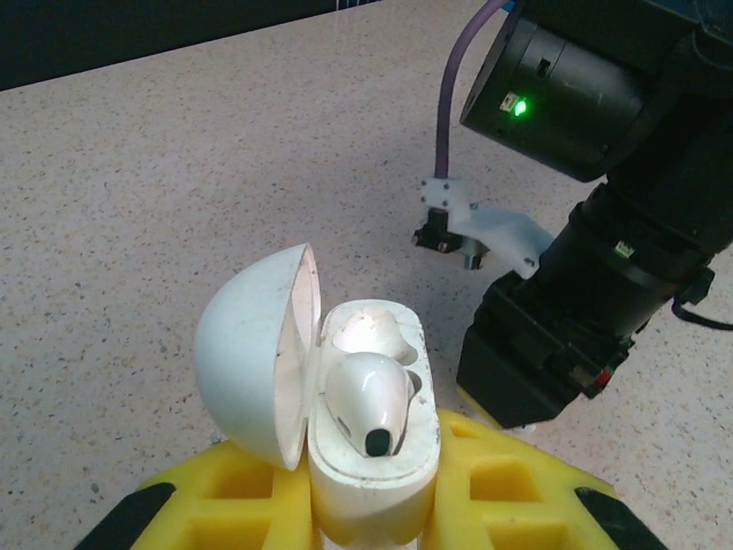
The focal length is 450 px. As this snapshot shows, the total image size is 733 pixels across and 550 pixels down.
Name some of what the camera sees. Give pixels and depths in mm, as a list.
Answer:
- socket [373,330]: 87 mm
- white charging case [373,504]: 61 mm

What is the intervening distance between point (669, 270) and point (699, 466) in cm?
17.9

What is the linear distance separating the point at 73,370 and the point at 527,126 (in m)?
0.290

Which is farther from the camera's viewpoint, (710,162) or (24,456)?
(24,456)

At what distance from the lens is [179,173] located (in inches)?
15.28

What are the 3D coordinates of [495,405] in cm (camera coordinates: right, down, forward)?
(7.0, 7.0, 24.0)

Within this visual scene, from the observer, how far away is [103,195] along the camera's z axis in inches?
14.33

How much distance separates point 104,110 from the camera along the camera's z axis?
1.409 feet

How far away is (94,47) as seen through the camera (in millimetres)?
462

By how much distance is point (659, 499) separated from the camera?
266 millimetres

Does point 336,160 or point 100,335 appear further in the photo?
point 336,160

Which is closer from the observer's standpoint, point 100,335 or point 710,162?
point 710,162

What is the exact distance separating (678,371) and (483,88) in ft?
0.917

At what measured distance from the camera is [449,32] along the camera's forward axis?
23.99 inches

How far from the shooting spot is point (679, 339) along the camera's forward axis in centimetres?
33.8

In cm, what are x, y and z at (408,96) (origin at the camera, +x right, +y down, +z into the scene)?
(4.7, -19.9, 50.0)

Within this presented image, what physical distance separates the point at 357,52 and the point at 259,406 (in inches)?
22.44

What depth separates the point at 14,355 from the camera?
27.6 centimetres
